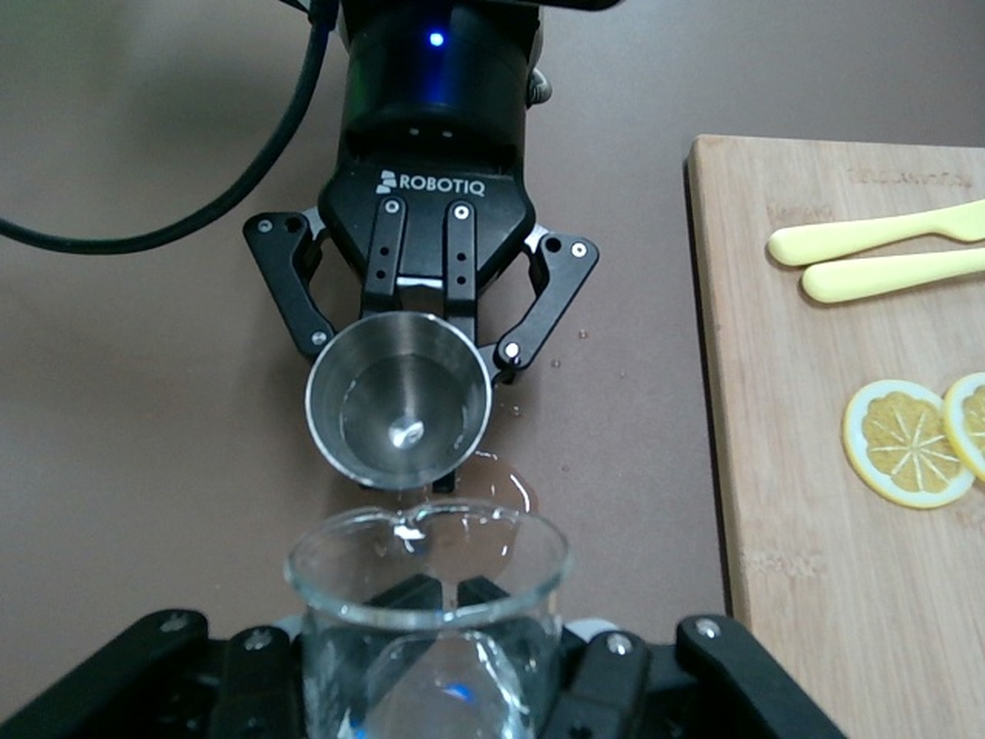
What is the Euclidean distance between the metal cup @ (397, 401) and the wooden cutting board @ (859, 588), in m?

0.211 metres

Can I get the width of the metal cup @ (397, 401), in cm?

4.5 centimetres

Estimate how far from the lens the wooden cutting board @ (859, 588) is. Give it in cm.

24.2 centimetres

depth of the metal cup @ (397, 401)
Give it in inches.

6.2 inches

